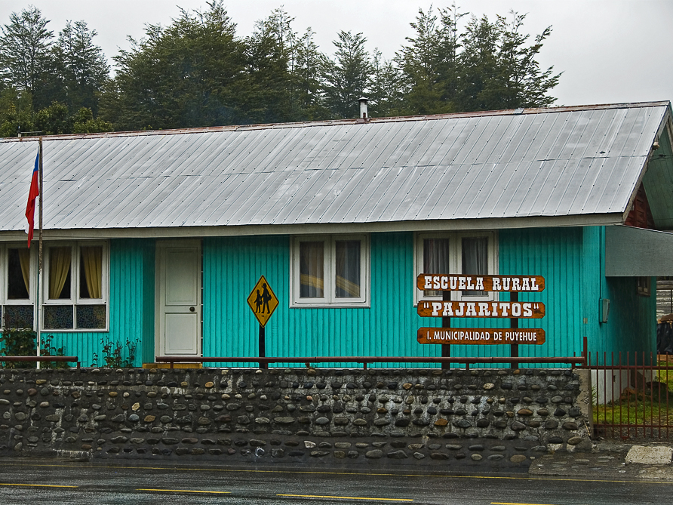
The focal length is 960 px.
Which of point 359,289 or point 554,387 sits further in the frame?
point 359,289

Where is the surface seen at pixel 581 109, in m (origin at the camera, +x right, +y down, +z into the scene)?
(4.67, -2.72, 18.40)

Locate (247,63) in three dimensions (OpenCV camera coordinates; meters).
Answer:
(-5.38, -11.35, 57.77)

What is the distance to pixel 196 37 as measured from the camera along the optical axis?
185 feet

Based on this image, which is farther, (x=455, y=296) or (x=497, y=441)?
(x=455, y=296)

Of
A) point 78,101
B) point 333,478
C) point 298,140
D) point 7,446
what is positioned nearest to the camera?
point 333,478

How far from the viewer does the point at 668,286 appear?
34.0 metres

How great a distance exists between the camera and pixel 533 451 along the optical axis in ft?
40.1

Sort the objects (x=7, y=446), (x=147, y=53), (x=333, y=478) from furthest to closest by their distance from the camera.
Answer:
(x=147, y=53) → (x=7, y=446) → (x=333, y=478)

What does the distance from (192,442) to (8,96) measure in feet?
186

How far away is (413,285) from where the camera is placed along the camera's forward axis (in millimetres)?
15622

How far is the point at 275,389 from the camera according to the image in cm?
1316

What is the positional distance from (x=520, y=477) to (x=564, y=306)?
4080 millimetres

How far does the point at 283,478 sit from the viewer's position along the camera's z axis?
37.6 ft

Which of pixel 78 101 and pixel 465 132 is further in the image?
pixel 78 101

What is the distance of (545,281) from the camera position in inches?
593

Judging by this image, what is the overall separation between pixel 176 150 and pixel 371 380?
8865 mm

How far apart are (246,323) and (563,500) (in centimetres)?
787

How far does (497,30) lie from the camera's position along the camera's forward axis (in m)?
62.0

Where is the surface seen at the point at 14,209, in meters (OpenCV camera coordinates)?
(-6.00, -0.80, 17.85)

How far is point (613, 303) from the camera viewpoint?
1747 centimetres

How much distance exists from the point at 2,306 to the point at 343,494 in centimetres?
964

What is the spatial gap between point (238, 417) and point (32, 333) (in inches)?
224
